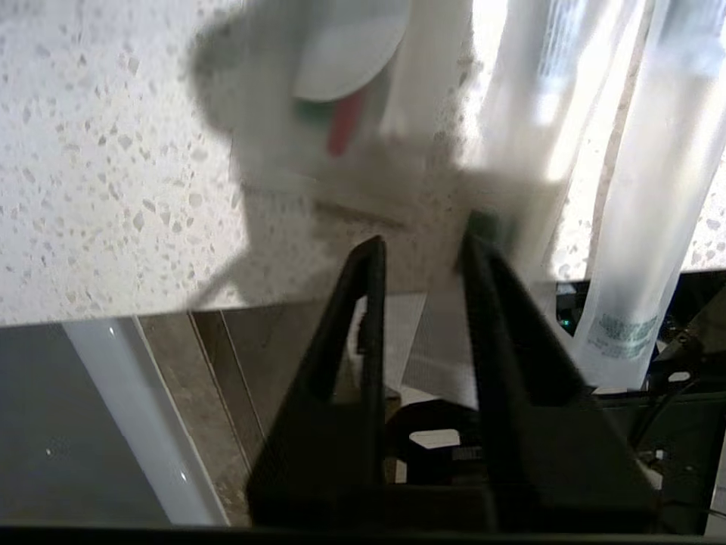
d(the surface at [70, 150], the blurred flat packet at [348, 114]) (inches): 4.4
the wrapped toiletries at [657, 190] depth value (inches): 6.6
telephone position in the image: Telephone not visible.
